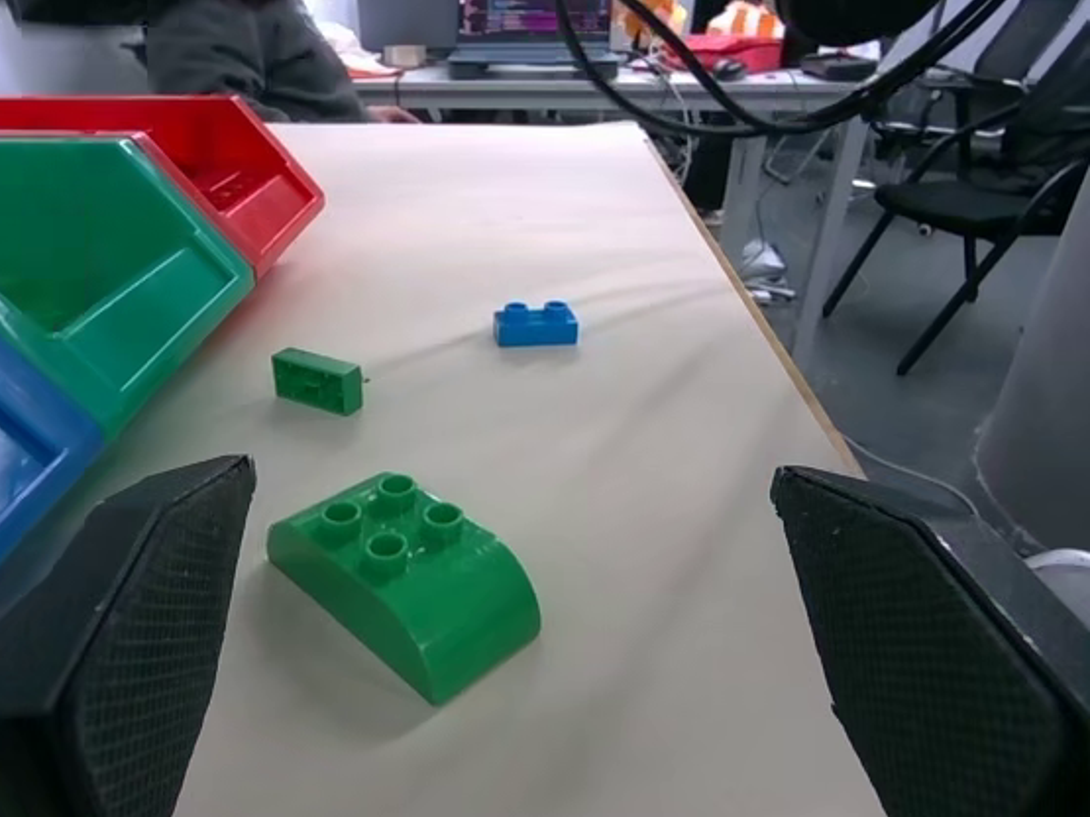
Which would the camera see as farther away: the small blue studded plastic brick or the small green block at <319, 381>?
small blue studded plastic brick
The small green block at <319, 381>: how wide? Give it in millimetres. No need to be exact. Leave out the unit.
18
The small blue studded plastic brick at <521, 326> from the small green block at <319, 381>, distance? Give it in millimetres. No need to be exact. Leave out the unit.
86
